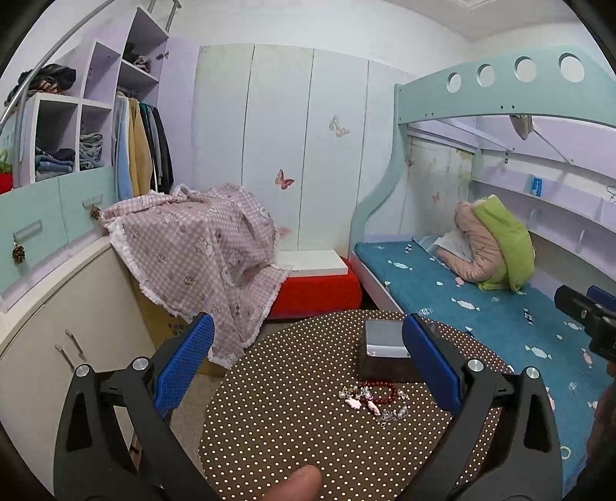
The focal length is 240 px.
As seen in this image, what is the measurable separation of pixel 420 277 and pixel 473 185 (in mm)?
1171

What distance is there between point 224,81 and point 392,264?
62.81 inches

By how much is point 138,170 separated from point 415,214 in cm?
186.7

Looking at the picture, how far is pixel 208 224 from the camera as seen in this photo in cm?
77.0

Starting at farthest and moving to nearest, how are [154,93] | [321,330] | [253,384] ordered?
[154,93]
[321,330]
[253,384]

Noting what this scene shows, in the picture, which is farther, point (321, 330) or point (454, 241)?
point (454, 241)

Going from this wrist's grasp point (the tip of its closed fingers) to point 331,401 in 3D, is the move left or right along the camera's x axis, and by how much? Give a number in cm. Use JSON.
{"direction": "right", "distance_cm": 3.5}

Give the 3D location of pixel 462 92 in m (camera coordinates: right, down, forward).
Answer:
(0.741, -0.745, 0.761)

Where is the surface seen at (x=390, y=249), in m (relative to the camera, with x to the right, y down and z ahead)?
(0.595, 0.012, 1.632)

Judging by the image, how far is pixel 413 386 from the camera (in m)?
0.322

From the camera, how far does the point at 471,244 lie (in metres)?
1.234

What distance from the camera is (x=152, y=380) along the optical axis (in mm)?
58

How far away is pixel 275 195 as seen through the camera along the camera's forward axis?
151.5cm

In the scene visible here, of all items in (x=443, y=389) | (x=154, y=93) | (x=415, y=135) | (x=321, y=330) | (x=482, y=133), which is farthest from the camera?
(x=415, y=135)

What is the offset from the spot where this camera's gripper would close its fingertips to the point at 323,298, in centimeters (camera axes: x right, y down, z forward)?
(9.8, 27.8, 131.1)

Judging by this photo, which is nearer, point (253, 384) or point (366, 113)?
point (253, 384)

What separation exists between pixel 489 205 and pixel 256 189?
1.525 meters

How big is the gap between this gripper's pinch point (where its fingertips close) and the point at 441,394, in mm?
85

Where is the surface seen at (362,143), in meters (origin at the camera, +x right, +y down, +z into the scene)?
(0.373, -0.711, 1.475)

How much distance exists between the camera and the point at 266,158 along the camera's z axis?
1.416 m

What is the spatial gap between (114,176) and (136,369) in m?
1.126

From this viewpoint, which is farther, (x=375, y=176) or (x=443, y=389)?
(x=375, y=176)

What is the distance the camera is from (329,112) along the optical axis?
1365 mm

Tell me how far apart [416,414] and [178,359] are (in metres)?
0.360

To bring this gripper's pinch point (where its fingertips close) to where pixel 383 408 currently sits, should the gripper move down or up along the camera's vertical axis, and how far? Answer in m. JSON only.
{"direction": "down", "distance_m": 0.210}

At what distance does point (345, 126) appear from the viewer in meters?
1.417

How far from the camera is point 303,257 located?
5.215ft
